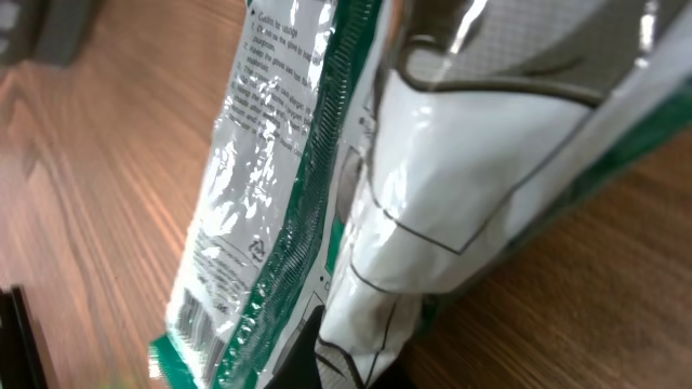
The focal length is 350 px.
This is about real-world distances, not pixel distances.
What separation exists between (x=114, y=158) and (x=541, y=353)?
0.28 meters

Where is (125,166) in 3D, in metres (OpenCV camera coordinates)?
(-0.153, -0.019, 0.245)

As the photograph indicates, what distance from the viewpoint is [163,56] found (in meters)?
0.23

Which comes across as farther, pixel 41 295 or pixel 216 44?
pixel 41 295

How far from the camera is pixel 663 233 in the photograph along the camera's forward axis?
0.283ft

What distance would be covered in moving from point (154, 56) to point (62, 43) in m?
0.15

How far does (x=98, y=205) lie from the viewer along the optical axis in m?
0.26

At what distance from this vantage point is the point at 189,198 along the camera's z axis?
19.9cm

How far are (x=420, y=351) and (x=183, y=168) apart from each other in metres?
0.16

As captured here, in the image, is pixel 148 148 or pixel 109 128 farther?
pixel 109 128

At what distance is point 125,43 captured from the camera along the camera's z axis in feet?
0.87

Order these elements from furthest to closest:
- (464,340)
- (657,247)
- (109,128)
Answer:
(109,128), (464,340), (657,247)

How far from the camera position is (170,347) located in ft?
0.64

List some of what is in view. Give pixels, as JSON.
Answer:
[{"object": "barcode", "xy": [194, 313]}, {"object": "packet", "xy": [323, 141]}]

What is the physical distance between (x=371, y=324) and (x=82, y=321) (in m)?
0.29

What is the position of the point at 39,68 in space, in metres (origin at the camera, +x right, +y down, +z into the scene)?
(-0.329, -0.136, 0.377)

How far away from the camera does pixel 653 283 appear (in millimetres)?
86

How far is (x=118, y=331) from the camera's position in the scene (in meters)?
0.23
